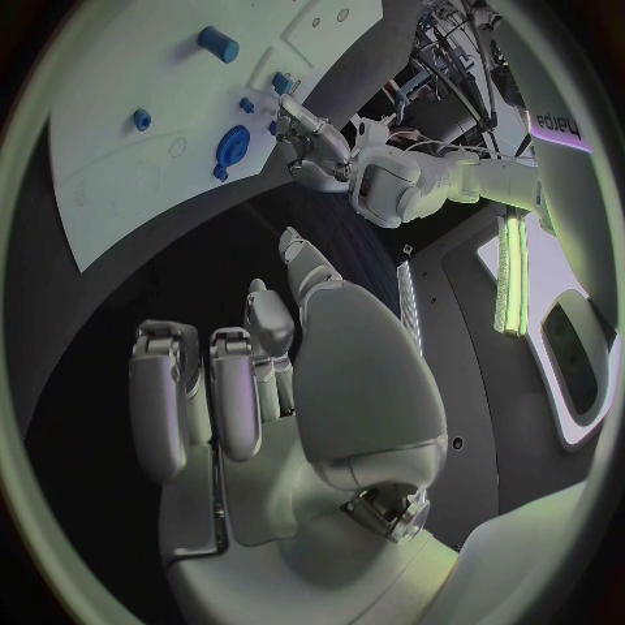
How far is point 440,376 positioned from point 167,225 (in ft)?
6.05

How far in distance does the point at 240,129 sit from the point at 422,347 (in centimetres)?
195.7

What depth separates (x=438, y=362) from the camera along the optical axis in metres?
1.35

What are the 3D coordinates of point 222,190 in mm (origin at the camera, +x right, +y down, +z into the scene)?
(-181, -206, 313)

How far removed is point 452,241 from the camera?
2042mm

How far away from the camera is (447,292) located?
1.69m

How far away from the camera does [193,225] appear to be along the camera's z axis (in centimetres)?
31.2

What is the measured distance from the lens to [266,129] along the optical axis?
250 mm

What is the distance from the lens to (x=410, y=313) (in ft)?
6.48

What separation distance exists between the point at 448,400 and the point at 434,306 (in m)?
0.96

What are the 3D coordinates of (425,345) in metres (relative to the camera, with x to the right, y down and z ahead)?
(1.211, 0.276, 1.564)

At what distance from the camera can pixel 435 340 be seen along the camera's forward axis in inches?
59.01

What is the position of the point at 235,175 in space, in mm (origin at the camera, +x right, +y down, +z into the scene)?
(-144, -219, 292)

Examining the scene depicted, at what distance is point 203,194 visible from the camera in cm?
26.9

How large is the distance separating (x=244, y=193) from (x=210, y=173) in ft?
0.65

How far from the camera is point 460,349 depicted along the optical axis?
1229mm

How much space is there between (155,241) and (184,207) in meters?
0.07
